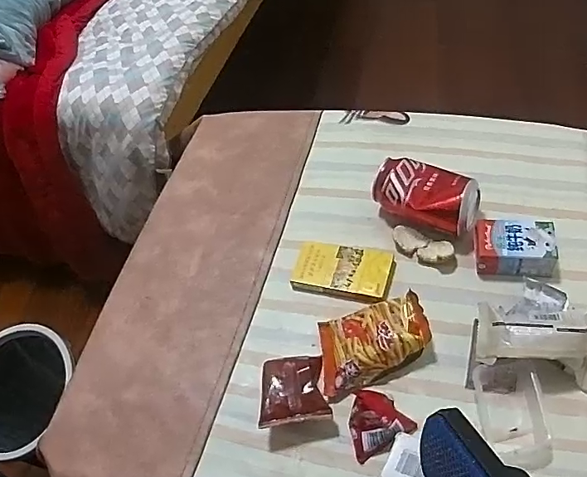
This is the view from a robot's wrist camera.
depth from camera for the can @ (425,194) The camera is 21.1 inches from the can @ (425,194).
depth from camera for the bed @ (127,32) The camera is 38.6 inches from the bed @ (127,32).
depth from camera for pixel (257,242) The camera is 23.6 inches from pixel (257,242).
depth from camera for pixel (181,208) The camera is 26.0 inches from pixel (181,208).
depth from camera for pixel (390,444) The camera is 16.6 inches from pixel (390,444).
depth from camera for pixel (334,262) The camera is 21.5 inches from pixel (334,262).
